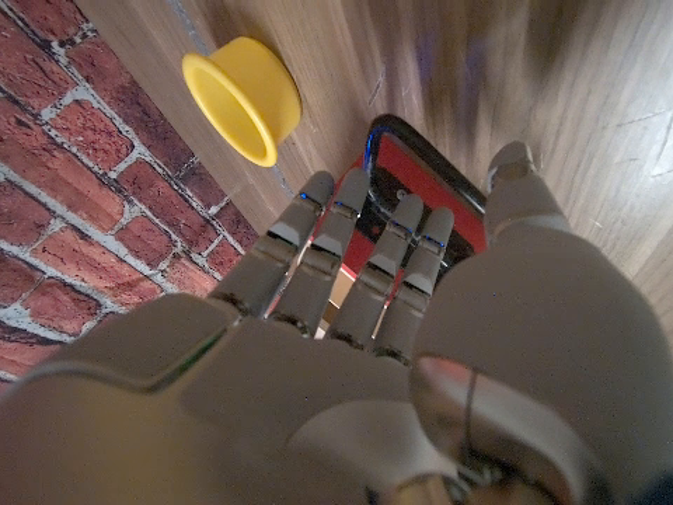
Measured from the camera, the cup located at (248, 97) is 22.4 cm away.
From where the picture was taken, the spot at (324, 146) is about 28.6 cm away.
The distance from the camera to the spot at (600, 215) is 14.7 cm.
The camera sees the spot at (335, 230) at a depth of 11.9 cm.
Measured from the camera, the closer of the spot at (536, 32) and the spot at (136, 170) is the spot at (536, 32).
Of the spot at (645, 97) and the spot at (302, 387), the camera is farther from the spot at (645, 97).
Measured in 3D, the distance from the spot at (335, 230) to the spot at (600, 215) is 14.3 cm.
